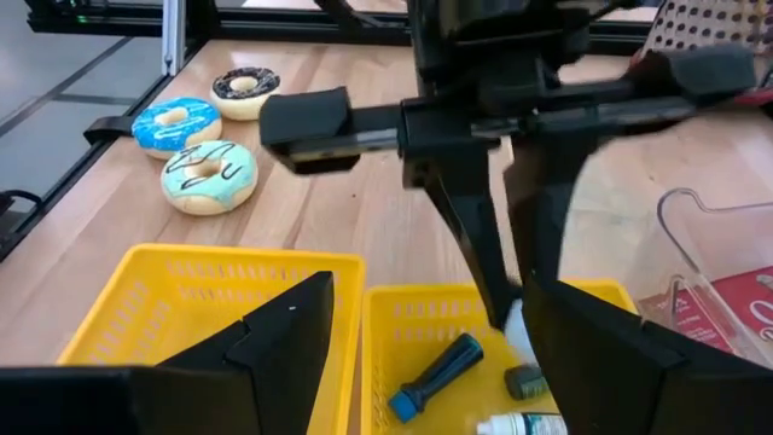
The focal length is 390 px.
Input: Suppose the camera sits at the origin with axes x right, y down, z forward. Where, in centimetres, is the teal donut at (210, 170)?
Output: [-15.6, -4.4, 34.3]
